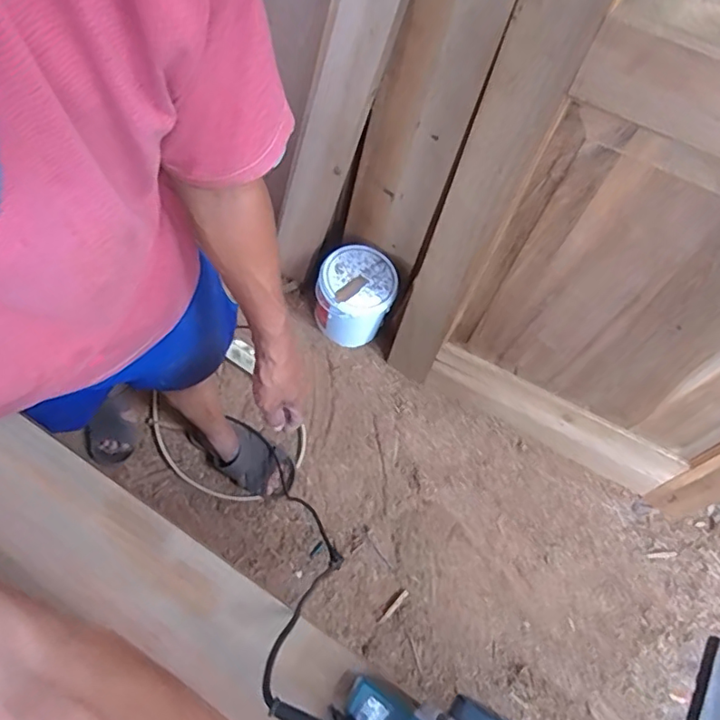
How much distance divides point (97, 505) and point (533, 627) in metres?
1.024

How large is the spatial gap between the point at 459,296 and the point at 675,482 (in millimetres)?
668

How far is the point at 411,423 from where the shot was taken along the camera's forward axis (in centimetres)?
137.2

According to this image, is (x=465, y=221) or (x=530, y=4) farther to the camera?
(x=465, y=221)

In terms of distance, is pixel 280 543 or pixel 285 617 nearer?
pixel 285 617

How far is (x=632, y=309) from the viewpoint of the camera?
0.944 metres

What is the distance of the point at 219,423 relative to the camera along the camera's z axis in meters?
1.213

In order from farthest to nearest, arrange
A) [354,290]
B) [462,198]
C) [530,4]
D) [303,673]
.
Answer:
[354,290] > [462,198] > [530,4] > [303,673]

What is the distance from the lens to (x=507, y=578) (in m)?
1.260

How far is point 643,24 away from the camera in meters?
0.629

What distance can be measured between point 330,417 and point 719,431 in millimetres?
818

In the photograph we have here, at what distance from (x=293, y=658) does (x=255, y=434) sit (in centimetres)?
82.3

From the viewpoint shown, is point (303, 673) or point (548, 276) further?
point (548, 276)

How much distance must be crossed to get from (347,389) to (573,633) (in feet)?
2.459

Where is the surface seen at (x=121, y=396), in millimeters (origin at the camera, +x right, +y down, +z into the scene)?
(-564, 87, 1309)

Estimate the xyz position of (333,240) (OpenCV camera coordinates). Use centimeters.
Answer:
(-6.6, -29.6, 137.2)

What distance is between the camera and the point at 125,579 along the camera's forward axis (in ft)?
1.804

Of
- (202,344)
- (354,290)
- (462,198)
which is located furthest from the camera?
(354,290)

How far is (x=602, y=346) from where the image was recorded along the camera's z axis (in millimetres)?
1028

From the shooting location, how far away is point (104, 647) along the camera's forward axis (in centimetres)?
33.2

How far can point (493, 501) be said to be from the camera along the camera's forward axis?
1.316m

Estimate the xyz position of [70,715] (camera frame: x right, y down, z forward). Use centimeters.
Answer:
(-15.4, 18.9, 29.4)

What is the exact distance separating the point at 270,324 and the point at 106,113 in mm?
362
